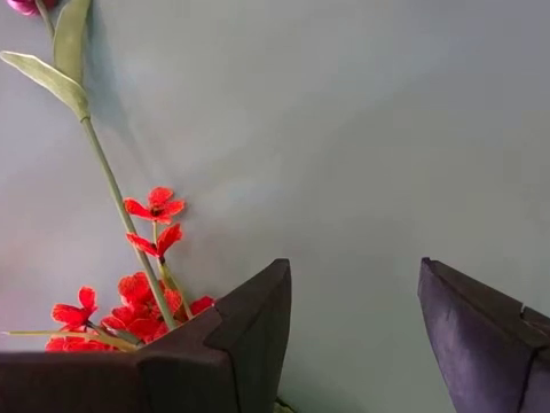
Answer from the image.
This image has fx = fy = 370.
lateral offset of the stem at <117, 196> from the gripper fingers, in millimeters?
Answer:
Roughly 132 millimeters to the left for the stem at <117, 196>.
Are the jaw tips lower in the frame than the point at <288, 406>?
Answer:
No.
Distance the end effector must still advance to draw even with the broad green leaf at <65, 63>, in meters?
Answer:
Approximately 0.169 meters.
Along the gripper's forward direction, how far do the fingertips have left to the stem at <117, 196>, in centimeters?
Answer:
Around 11.0 centimeters forward.
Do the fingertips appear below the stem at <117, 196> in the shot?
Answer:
Yes.
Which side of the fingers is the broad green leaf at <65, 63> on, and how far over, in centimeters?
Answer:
Roughly 18.4 centimeters to the left.
